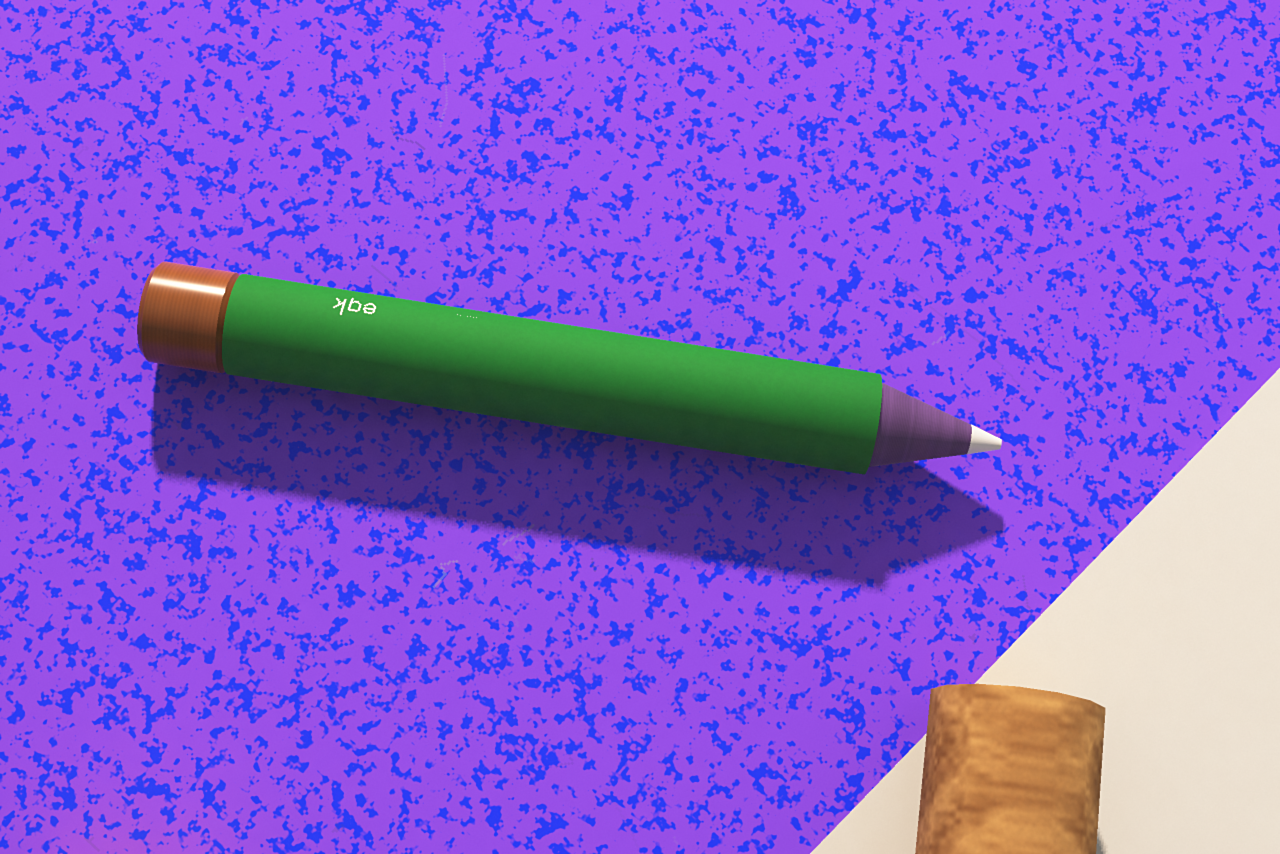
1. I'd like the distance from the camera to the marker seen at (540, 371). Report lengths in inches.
about 10.5 inches
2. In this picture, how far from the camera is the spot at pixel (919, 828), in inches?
about 9.9 inches
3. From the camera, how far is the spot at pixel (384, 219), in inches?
about 11.3 inches
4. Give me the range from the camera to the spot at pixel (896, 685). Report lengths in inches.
about 10.6 inches
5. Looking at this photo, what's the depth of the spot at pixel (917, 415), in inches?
about 10.6 inches
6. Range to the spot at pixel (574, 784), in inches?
about 10.4 inches
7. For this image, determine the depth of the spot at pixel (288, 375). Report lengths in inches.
about 10.6 inches
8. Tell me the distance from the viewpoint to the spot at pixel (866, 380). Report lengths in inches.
about 10.6 inches
